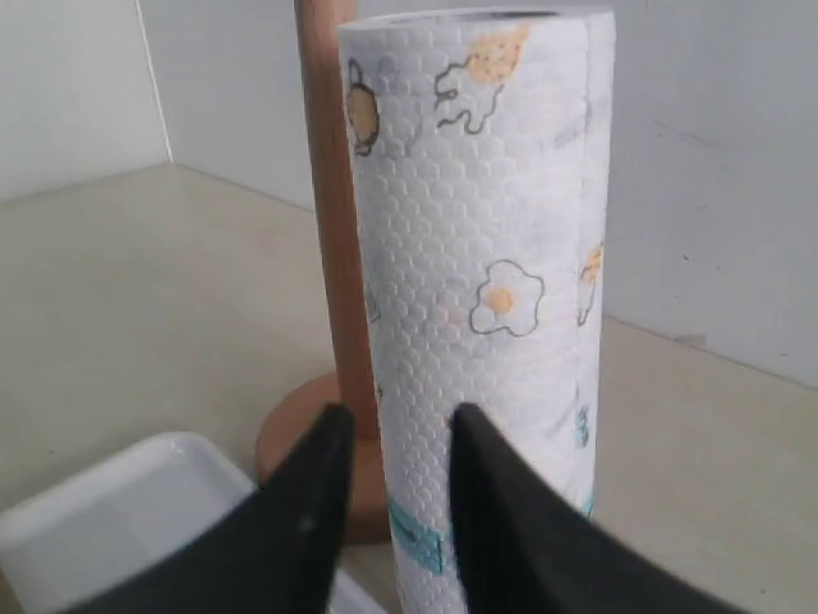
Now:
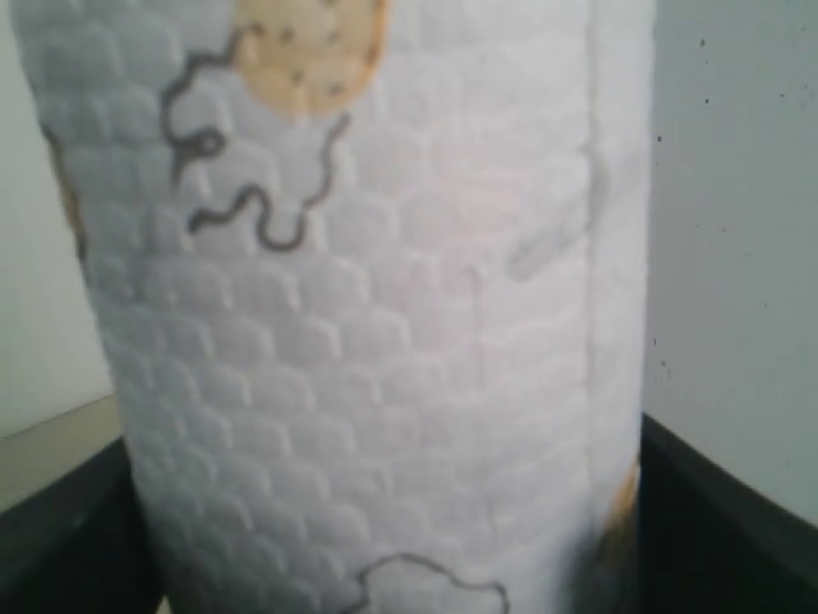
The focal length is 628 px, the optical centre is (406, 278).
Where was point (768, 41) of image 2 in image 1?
out of view
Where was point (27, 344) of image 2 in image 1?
[75, 98]
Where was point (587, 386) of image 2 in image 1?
moved
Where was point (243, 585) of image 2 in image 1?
on the gripper
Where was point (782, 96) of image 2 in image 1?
out of view
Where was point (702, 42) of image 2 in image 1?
out of view
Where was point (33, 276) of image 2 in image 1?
[76, 34]
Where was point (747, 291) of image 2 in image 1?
out of view
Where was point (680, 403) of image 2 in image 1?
out of view
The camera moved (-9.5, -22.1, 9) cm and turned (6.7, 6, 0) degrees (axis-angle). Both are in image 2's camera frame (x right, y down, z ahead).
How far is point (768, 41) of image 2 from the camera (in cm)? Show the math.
Match in image 1: out of view, so can't triangulate
Depth by eye ≈ 30.4 cm
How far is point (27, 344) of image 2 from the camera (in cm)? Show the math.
Match in image 1: (75, 98)
Lens distortion: small
Without the rotation = (75, 98) rotated by (-6.7, -6, 0) degrees = (-4, 167)
Parallax in y = 167 − 344 = -177 px
Pixels from centre = 167 − 278 = -111 px
Depth = (focal length × move down − pixels from centre × move ahead) ÷ parallax = (628 × (-22.1) − (-111) × 9) ÷ (-177) = (-13878.8 − (-999)) ÷ (-177) = -12879.8 ÷ (-177) = 72.8 cm
